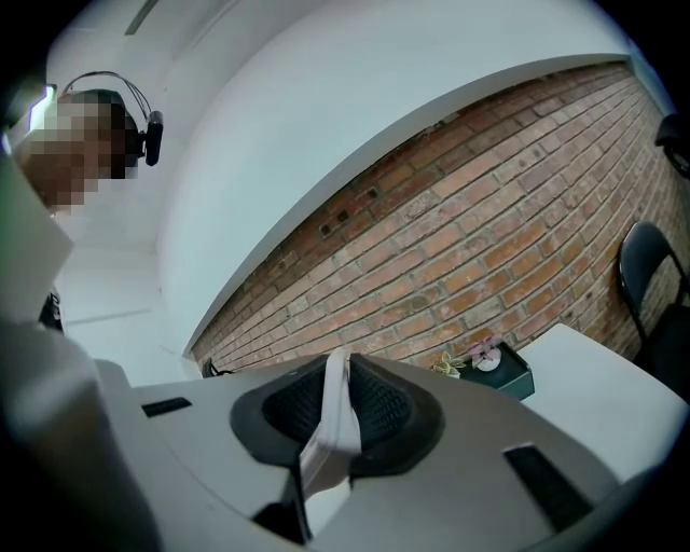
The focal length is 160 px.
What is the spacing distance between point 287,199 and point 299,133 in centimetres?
23.0

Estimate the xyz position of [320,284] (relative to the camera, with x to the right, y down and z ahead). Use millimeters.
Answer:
(-77, 33, 591)

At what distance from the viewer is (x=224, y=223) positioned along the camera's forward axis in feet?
1.94

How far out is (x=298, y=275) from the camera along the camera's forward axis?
0.64 m

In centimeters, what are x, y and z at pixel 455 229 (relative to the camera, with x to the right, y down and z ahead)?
(31.8, -12.9, 39.3)

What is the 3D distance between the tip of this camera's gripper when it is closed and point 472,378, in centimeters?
41.7

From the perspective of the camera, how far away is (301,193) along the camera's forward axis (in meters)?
0.42

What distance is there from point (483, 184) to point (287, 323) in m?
0.87

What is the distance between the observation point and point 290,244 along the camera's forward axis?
0.64 m

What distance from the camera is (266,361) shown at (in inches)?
30.83

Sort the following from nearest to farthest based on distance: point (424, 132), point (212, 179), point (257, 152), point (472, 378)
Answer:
point (472, 378), point (424, 132), point (257, 152), point (212, 179)

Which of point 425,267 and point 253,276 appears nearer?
point 425,267

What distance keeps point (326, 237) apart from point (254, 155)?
16.94 inches

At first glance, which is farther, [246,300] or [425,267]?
[246,300]

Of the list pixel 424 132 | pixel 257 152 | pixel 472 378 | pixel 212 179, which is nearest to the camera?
pixel 472 378

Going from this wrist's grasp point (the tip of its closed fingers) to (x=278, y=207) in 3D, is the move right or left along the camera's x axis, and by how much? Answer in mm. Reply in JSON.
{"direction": "left", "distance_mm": 185}

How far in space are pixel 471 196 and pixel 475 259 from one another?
0.18 m

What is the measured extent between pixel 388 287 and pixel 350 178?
35.3 centimetres

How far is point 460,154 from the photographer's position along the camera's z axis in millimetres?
357

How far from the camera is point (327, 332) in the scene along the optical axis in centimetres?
59.3

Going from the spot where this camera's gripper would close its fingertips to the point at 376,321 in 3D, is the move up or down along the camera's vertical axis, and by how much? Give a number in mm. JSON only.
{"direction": "down", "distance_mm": 98}

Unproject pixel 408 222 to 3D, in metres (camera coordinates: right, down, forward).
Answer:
(0.195, -0.154, 0.448)

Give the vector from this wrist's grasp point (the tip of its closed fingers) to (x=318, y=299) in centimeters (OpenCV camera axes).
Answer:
(-8.0, 3.8, 49.4)

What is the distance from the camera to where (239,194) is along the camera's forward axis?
1.762ft

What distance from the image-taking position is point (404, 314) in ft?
1.54

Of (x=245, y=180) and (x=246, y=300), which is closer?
(x=245, y=180)

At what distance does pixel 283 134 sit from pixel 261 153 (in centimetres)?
11.0
